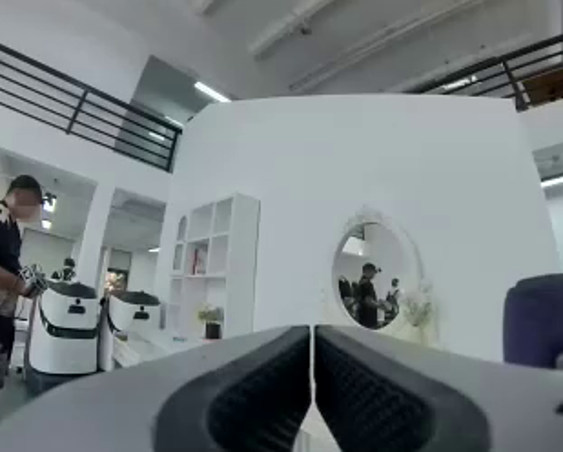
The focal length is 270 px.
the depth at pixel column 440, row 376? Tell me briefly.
I'd estimate 0.2 feet.
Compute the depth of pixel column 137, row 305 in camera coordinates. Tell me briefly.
The depth is 9.1 feet.
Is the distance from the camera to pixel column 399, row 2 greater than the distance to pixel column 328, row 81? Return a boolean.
false
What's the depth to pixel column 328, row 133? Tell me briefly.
Pixel column 328, row 133 sits about 6.4 feet away.
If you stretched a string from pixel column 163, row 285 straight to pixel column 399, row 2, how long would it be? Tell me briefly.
My estimate is 20.6 feet.
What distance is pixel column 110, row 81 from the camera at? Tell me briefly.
Around 11.9 feet.
